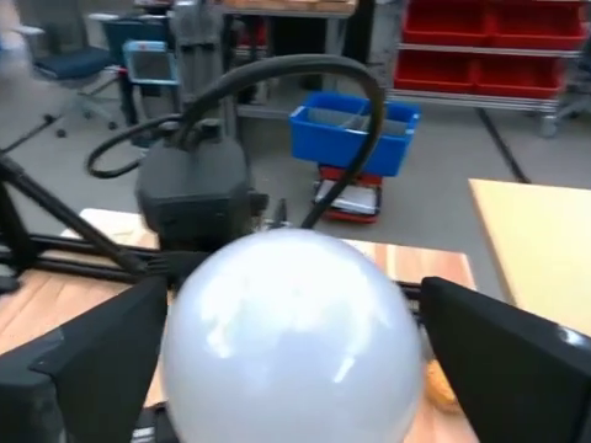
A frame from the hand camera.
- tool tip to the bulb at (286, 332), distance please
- around 0.023 metres
